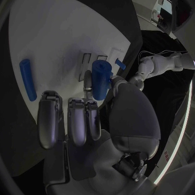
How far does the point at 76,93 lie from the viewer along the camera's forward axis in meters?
0.189

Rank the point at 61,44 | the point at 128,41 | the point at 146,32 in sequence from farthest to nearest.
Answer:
1. the point at 146,32
2. the point at 128,41
3. the point at 61,44

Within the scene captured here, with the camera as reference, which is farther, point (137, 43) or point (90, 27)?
point (137, 43)

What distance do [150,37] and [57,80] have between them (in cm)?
149.7

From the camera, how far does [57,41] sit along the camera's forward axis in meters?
0.073

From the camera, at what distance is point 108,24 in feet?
0.379

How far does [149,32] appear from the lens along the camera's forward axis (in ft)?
2.506

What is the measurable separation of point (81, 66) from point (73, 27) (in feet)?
0.208

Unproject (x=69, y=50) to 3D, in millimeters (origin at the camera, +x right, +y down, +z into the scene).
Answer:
(-48, -64, 96)

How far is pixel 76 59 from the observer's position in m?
0.120

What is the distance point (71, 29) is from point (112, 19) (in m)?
0.108

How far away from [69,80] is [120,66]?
186mm

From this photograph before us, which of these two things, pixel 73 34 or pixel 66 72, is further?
pixel 66 72

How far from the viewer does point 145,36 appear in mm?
822

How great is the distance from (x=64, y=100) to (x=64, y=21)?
0.141 m

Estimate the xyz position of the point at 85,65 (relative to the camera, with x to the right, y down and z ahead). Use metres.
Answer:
(-0.025, -0.056, 0.135)

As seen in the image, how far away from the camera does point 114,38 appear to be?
161 millimetres

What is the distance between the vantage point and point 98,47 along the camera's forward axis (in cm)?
14.2

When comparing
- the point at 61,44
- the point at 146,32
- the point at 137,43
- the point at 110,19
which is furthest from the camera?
the point at 146,32

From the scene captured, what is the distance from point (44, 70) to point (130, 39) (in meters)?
0.341

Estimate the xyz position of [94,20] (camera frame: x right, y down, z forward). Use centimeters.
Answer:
(-0.7, -11.3, 9.0)

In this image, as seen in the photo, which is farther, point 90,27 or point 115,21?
point 115,21

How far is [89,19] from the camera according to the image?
0.083 metres
